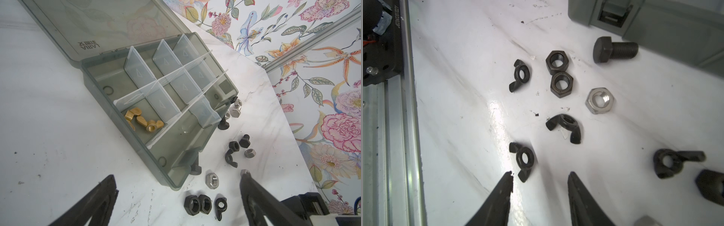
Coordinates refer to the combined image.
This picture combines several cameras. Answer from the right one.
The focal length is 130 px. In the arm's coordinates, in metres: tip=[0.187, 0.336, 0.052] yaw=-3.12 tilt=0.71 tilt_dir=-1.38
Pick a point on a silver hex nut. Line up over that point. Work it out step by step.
Silver hex nut: at (600, 100)
Where the gripper would land: (543, 166)
Gap right in the image ≈ 0.064 m
Gap up in the image ≈ 0.064 m
Image right, in the arm's axes = (cos(yaw), sin(yaw)) = (cos(-3.12), sin(-3.12)) = (-1.000, -0.022)
Image up, in the arm's axes = (-sin(yaw), cos(yaw)) = (0.022, -1.000)
Move = gap right × image right + gap up × image up = 0.064 × (-1.000, -0.022) + 0.064 × (0.022, -1.000) = (-0.063, -0.065) m
Target = tip + move = (0.187, 0.336) + (-0.063, -0.065) = (0.124, 0.271) m
Distance to move = √((-0.063)² + (-0.065)²) = 0.091 m
Already lined up (within 0.02 m)? 0.091 ≥ 0.02, so no
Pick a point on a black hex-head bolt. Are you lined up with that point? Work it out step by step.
Black hex-head bolt: at (615, 51)
Where the gripper would land: (543, 166)
Gap right in the image ≈ 0.077 m
Gap up in the image ≈ 0.108 m
Image right, in the arm's axes = (cos(yaw), sin(yaw)) = (cos(-3.12), sin(-3.12)) = (-1.000, -0.022)
Image up, in the arm's axes = (-sin(yaw), cos(yaw)) = (0.022, -1.000)
Move = gap right × image right + gap up × image up = 0.077 × (-1.000, -0.022) + 0.108 × (0.022, -1.000) = (-0.075, -0.110) m
Target = tip + move = (0.187, 0.336) + (-0.075, -0.110) = (0.112, 0.226) m
Distance to move = √((-0.075)² + (-0.110)²) = 0.133 m
Lined up (within 0.02 m)? 0.133 ≥ 0.02, so no
